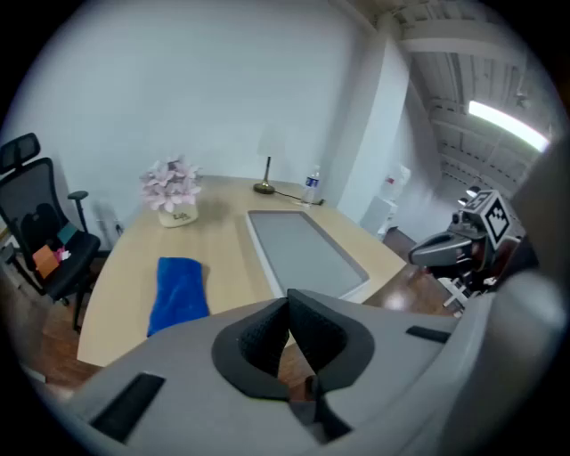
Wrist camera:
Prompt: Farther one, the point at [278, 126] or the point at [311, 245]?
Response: Ranking the point at [278, 126] and the point at [311, 245] by depth, the farther comes out as the point at [278, 126].

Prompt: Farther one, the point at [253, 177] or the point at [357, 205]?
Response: Ranking the point at [253, 177] and the point at [357, 205] by depth, the farther comes out as the point at [357, 205].

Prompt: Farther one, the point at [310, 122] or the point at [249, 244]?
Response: Ranking the point at [310, 122] and the point at [249, 244] by depth, the farther comes out as the point at [310, 122].

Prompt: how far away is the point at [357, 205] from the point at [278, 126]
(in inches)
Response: Straight-line distance, the point at [278, 126] to the point at [357, 205]: 47.4 in.

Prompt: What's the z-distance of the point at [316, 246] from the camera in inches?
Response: By my estimate, the point at [316, 246] is 16.5 in from the camera.

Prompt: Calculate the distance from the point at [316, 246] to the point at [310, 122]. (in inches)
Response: The point at [310, 122] lies at a distance from the point at [316, 246] of about 40.9 in.

